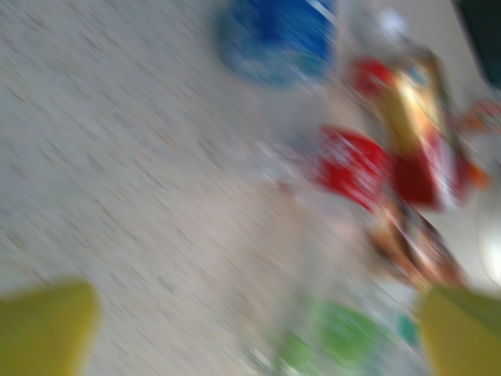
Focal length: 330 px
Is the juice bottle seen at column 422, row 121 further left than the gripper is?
no
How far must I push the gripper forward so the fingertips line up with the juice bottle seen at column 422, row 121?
20.4 centimeters
